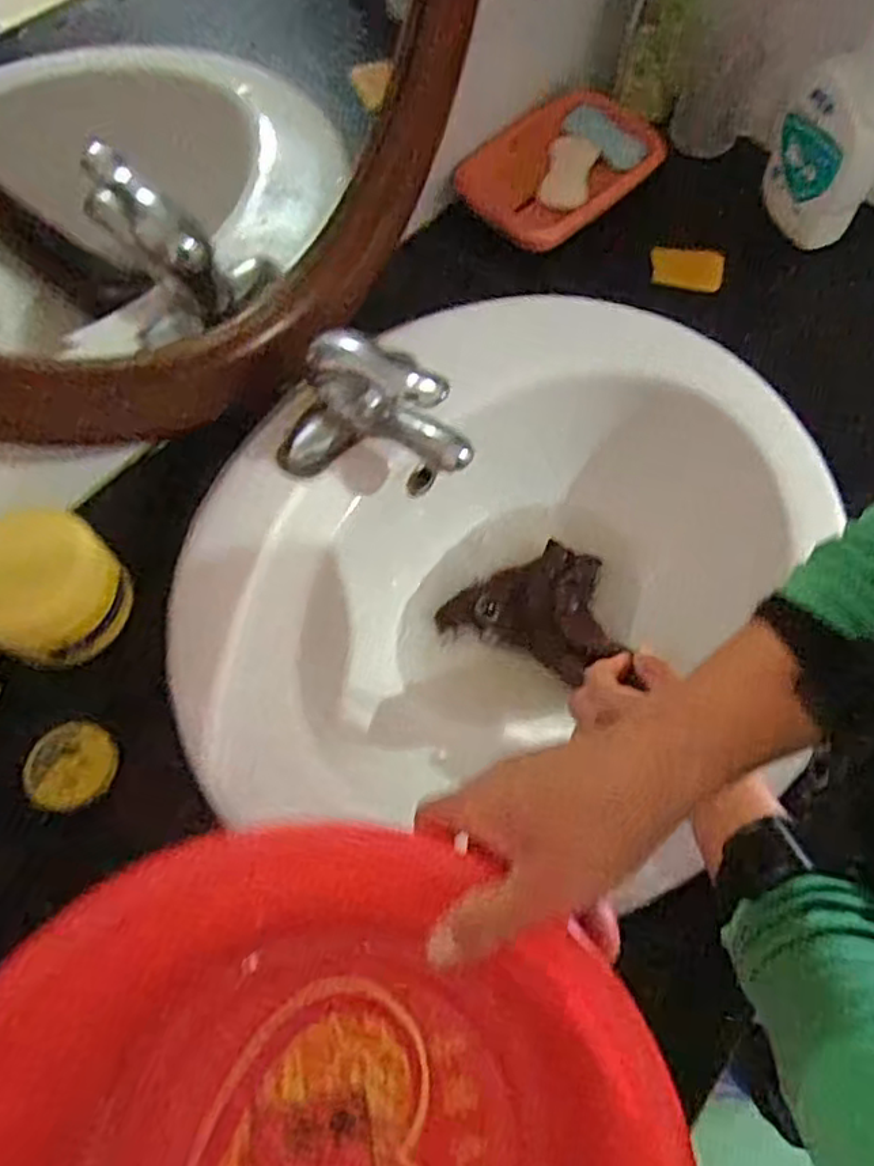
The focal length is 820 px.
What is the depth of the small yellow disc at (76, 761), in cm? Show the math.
Opposite edges: (22, 767), (119, 767)
Real span ≈ 5.8 cm
Span in the image = 119 − 22 = 97 px
Depth = focal length × real span / span in the image = 820 × 5.8 / 97 = 49.0 cm
